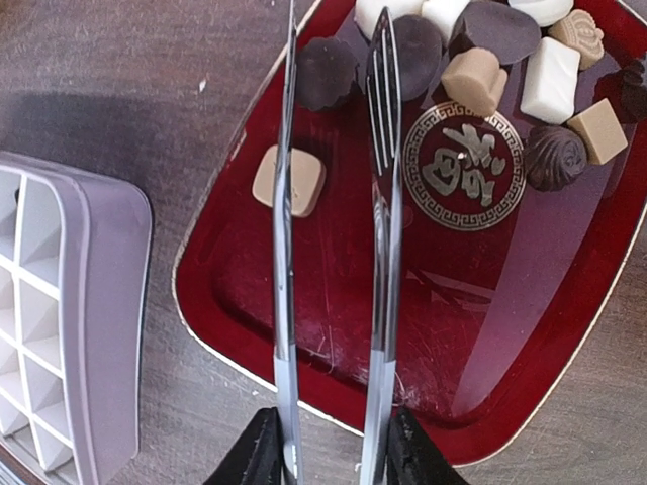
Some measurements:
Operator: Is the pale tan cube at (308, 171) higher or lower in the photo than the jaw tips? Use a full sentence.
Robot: In the photo, the pale tan cube at (308, 171) appears higher than the jaw tips.
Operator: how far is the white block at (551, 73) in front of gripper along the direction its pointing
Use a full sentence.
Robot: Along the tool axis, the white block at (551, 73) sits beyond the tool tip by 6.5 centimetres.
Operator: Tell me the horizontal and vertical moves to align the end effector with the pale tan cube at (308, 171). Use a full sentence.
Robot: Getting the TCP in line with the pale tan cube at (308, 171) takes 0.9 centimetres left and 5.9 centimetres up.
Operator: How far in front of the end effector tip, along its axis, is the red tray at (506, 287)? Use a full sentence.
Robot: In the gripper's forward direction, the gap from the tips to the red tray measures 5.3 centimetres.
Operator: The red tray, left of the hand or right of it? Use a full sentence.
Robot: To grasp the red tray, the jaws have to slide right.
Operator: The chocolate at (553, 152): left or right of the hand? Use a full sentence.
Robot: To center on the chocolate at (553, 152), the arm must translate right.
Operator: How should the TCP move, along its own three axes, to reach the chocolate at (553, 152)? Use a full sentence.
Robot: Using the gripper's own axes, the move from the fingertips to the chocolate at (553, 152) is 8.7 centimetres right, 7.4 centimetres up and 5.5 centimetres forward.
